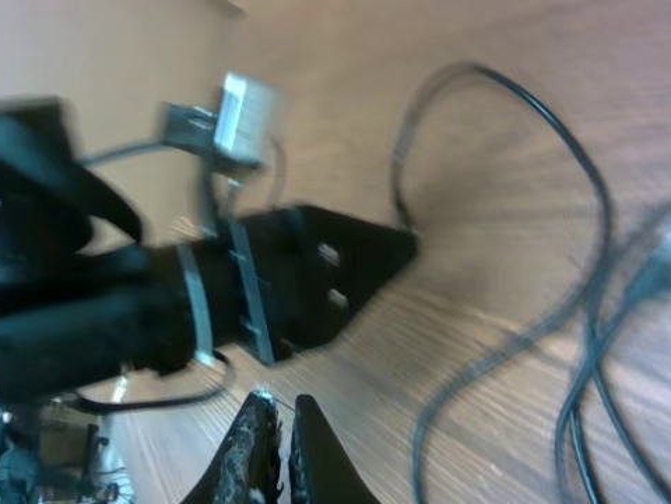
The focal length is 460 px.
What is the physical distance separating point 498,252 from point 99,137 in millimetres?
706

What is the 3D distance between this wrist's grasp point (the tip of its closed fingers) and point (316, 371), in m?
0.320

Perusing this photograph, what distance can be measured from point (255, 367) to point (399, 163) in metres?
0.262

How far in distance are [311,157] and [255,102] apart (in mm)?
288

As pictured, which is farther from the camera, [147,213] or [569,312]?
[147,213]

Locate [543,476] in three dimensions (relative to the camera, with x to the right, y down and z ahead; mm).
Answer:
(108, 117, 248)

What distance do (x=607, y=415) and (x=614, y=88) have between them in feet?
0.576

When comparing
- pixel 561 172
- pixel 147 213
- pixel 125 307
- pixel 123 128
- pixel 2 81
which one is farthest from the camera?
pixel 147 213

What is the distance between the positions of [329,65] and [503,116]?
25.8 centimetres

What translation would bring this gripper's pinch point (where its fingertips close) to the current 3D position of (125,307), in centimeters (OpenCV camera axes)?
(-7.7, -1.2, 8.4)

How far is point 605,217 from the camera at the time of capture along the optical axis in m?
0.255

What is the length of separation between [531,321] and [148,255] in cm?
21.3

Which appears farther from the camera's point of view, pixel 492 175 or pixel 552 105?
pixel 492 175

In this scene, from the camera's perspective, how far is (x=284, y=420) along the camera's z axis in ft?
1.388

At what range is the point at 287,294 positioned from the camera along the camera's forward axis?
19.2cm

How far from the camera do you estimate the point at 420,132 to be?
37.7 cm

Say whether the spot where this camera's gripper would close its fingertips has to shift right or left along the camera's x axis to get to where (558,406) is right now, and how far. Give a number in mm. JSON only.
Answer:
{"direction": "right", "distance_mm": 126}

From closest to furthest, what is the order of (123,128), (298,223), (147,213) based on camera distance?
(298,223), (123,128), (147,213)

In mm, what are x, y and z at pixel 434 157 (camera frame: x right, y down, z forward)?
(75, -73, 359)

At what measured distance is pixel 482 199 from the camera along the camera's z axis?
12.47 inches

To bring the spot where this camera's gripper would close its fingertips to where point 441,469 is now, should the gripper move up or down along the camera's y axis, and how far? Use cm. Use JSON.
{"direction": "down", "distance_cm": 10.2}

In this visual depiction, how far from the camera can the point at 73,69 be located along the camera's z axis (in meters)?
0.698

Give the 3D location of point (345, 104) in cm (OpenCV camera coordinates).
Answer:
(1.0, -15.1, 46.7)

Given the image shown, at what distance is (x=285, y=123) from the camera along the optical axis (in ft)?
1.842

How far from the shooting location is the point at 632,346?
23.3 cm

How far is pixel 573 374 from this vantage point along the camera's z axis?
0.817 ft

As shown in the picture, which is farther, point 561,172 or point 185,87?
point 185,87
